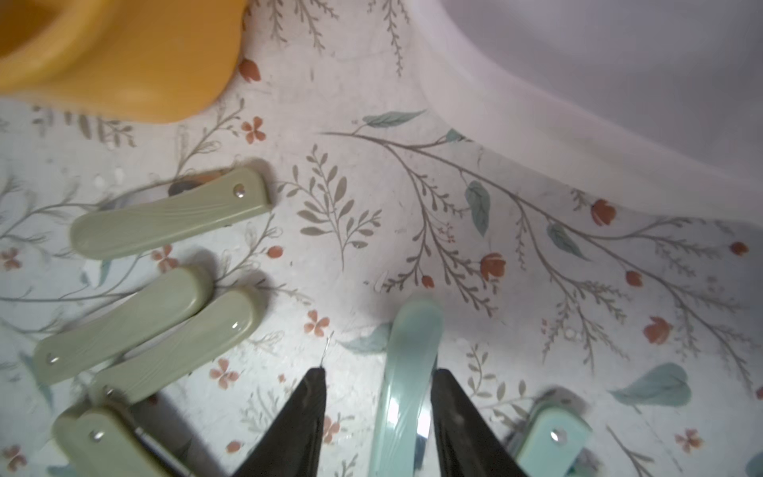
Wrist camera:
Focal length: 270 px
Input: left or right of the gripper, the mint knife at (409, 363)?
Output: right
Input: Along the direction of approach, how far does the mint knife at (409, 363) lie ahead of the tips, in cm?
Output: 2.5 cm
